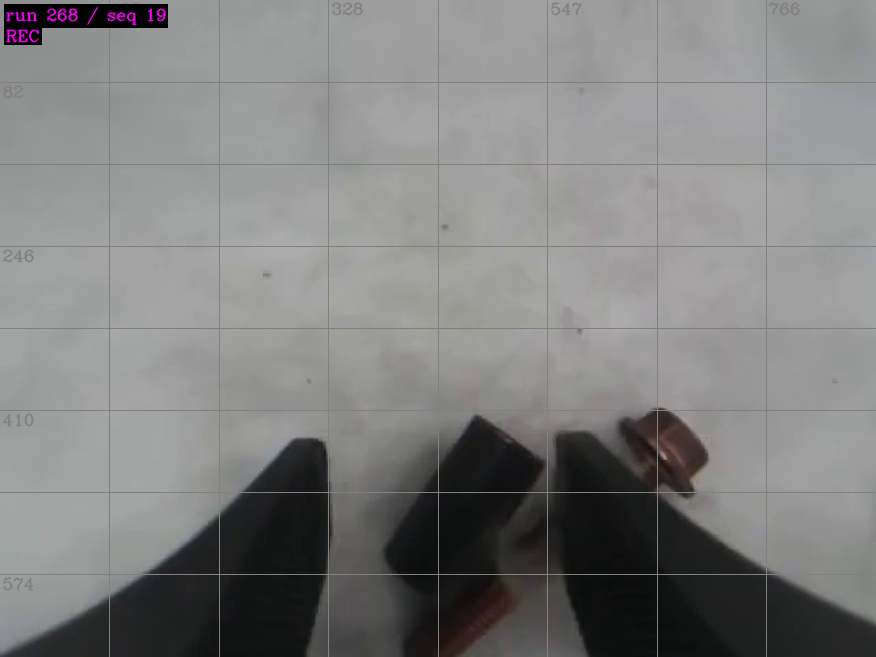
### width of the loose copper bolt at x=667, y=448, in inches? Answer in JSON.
{"result_in": 0.5}

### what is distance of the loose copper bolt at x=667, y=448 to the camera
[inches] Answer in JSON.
{"result_in": 5.5}

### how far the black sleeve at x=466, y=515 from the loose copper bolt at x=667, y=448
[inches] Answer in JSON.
{"result_in": 1.7}

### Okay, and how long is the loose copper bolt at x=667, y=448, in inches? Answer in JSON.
{"result_in": 0.8}

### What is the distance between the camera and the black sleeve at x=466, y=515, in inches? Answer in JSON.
{"result_in": 5.2}

